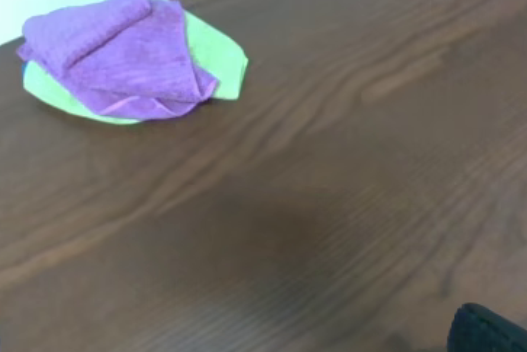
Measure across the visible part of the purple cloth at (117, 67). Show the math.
True span ~ 12.3 cm
Edges: (101, 3), (131, 118)
Span in the image = sqrt((131 - 101)**2 + (118 - 3)**2) = 119 px
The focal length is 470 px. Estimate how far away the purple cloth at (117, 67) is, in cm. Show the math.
Distance = focal length * true span / span in the image = 470 * 12.3 / 119 = 48.6 cm
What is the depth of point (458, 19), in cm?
50.9
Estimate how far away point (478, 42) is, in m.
0.482
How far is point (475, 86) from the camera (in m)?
0.447
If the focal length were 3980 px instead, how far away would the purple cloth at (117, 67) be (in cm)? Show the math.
Distance = focal length * true span / span in the image = 3980 * 12.3 / 119 = 411.4 cm
